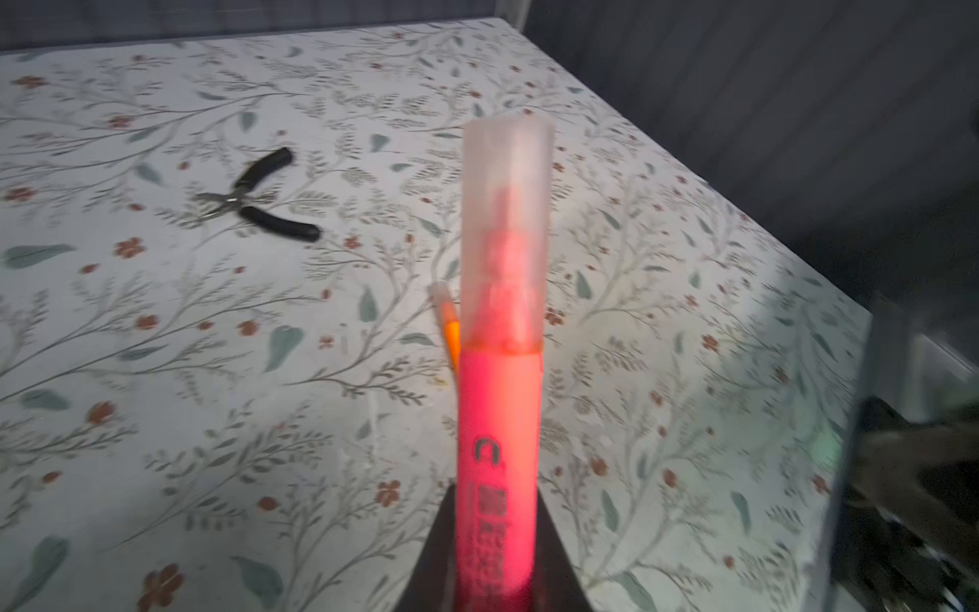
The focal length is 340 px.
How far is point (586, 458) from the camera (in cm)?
24.5
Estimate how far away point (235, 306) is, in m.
0.23
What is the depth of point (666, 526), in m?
0.23
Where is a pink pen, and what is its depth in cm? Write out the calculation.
Pixel: (508, 145)
Opposite edges: (459, 362), (542, 364)
Span in the image = √((542 - 459)² + (364 - 362)²) = 83 px
Actual span ≈ 1.4 cm
Depth = focal length · actual span / span in the image = 340 · 1.4 / 83 = 5.7 cm
